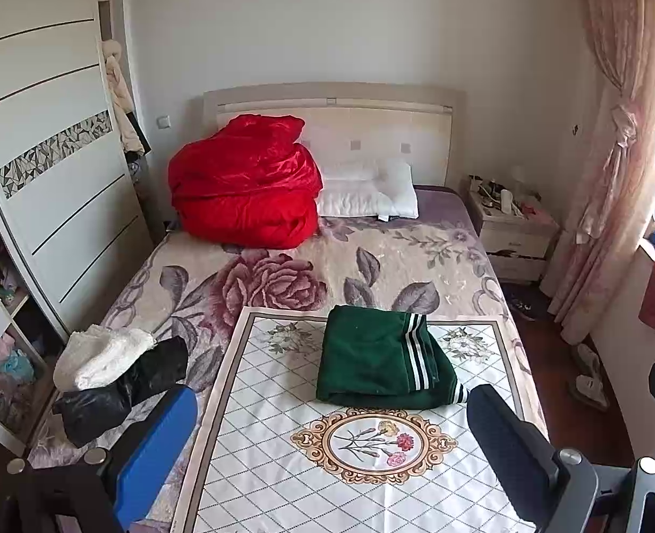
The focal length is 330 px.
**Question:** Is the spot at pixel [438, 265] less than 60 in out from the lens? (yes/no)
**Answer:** yes

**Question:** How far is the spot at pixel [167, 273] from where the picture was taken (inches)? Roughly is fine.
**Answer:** Looks like 47 in.

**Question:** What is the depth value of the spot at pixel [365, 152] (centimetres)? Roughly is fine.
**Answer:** 163 cm or so.

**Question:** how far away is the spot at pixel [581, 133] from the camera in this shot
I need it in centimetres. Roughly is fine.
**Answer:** It's about 132 cm away.

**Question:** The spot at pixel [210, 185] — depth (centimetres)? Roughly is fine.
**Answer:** Estimated at 116 cm.

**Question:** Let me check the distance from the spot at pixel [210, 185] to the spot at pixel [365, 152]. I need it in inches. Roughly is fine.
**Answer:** Looks like 33 in.

